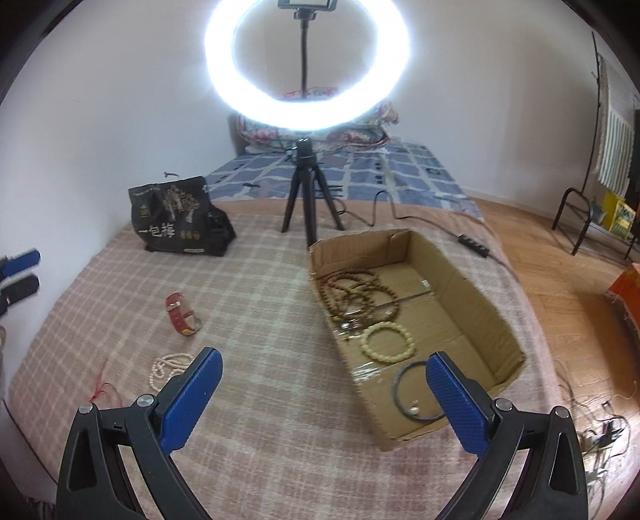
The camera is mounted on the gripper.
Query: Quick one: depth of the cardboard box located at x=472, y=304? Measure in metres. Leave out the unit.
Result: 0.259
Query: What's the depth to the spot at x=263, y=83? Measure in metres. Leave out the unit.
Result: 1.171
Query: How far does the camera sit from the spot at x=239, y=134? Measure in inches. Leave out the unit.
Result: 43.2
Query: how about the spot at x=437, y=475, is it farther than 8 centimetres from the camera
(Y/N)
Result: Y
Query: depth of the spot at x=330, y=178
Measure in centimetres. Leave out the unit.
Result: 76.6
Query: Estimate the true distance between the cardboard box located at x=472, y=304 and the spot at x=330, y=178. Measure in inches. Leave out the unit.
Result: 25.2
